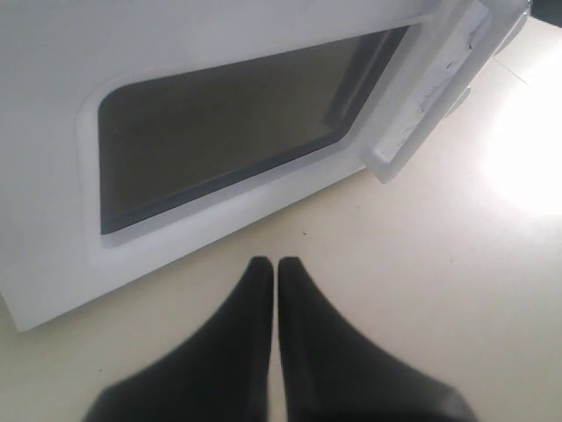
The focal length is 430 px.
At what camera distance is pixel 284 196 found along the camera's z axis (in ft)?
1.22

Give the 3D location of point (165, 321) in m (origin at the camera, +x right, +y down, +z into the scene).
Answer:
(-0.080, 0.092, 0.307)

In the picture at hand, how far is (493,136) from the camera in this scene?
0.57m

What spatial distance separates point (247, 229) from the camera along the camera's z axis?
37.5 centimetres

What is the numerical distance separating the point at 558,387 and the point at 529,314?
0.207 ft

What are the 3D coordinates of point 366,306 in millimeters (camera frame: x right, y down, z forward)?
(71, 94, 355)

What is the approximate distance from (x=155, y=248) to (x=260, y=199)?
9.2 centimetres

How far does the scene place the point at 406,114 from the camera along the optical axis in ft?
1.16

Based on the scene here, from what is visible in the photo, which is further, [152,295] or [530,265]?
[530,265]

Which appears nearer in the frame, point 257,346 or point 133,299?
point 257,346

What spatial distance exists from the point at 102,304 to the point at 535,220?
446 millimetres

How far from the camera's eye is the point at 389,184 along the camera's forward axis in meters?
0.46

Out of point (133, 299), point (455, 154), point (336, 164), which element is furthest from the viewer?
point (455, 154)

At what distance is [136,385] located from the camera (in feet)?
0.20

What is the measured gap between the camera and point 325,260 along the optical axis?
374mm

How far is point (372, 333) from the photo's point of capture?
341 millimetres

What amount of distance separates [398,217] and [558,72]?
0.55 meters

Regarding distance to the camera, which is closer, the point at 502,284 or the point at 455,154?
the point at 502,284

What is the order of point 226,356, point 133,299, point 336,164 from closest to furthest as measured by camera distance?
point 226,356, point 133,299, point 336,164

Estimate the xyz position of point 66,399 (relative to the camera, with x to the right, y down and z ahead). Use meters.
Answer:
(-0.128, 0.125, 0.262)

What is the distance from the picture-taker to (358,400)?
0.168ft

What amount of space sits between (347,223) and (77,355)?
0.24 m

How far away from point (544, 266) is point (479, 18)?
0.28 m
